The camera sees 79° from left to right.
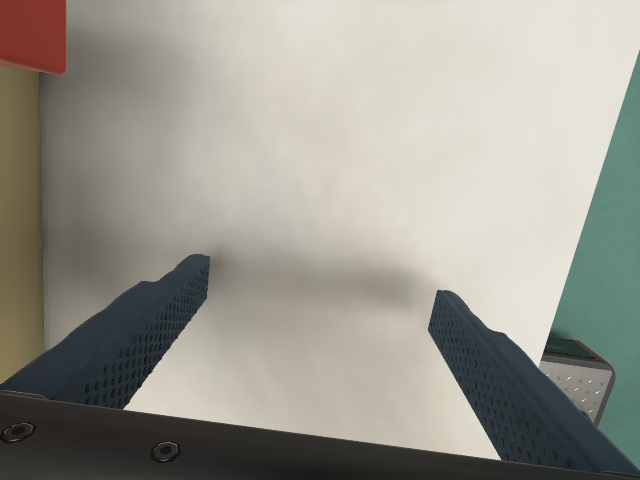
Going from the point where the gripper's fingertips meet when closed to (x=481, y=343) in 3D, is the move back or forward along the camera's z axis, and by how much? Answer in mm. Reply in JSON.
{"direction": "back", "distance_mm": 57}

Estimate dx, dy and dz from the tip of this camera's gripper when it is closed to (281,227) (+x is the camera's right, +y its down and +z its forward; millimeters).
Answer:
(-23, -36, 20)

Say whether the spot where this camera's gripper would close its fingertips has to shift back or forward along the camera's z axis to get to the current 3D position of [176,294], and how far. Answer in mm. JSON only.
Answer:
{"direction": "back", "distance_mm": 53}

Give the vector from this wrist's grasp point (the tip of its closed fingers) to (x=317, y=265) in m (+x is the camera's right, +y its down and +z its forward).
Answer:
(-0.002, -0.013, 0.026)

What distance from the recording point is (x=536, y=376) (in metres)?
0.130

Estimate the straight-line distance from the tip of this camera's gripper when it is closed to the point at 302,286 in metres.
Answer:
0.031

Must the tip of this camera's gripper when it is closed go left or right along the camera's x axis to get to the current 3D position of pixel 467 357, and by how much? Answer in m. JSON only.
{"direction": "right", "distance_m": 0.059}

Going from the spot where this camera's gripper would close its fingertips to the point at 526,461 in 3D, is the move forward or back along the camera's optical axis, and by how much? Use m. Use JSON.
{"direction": "back", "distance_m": 0.096}

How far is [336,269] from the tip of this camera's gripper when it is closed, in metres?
0.030

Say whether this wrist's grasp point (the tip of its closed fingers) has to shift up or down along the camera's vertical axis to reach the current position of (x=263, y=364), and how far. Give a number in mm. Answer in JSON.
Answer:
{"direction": "down", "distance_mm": 51}

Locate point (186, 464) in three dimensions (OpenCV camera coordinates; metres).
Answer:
(-0.021, 0.036, 0.063)

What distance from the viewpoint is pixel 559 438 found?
10.1cm

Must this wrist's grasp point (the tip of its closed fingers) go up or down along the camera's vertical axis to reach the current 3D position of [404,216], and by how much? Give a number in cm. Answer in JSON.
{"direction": "up", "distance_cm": 4.2}

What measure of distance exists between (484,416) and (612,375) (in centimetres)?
112.4

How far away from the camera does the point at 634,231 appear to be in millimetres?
1092

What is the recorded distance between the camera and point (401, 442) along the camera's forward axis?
26.1 centimetres

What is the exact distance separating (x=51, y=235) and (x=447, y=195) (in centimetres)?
23.1

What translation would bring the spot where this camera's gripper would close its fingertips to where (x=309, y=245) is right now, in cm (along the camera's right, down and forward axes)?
(-0.7, -2.5, 2.3)

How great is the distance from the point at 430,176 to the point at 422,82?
0.164 feet

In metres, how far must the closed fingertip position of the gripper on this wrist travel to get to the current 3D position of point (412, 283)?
0.062
